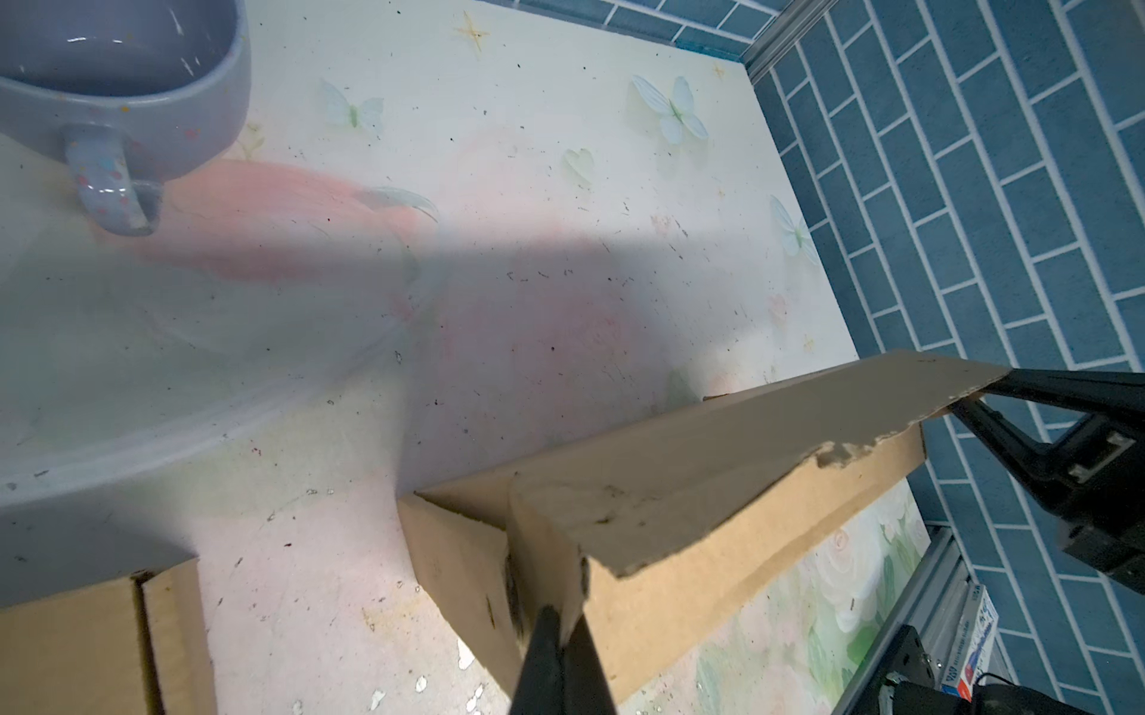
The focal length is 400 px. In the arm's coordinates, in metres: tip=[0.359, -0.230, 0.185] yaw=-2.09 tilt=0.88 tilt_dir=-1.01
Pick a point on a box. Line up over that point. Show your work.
Box: at (105, 646)
Going straight down, the gripper lands at: (520, 608)
Offset right in the image ≈ -0.110 m
Offset up in the image ≈ -0.019 m
Image right, in the arm's axes = (cos(yaw), sin(yaw)) = (cos(-2.09), sin(-2.09)) = (-0.496, -0.868)
Image up, in the arm's axes = (-sin(yaw), cos(yaw)) = (0.868, -0.496)
Move = offset right × image right + offset up × image up = -0.110 × (-0.496, -0.868) + (-0.019) × (0.868, -0.496) = (0.038, 0.105) m
Target = tip + move = (0.359, -0.230) + (0.038, 0.105) = (0.397, -0.125) m
Length of the move = √(0.038² + 0.105²) = 0.112 m
Lined up before the move (within 0.02 m)? 0.112 ≥ 0.02, so no
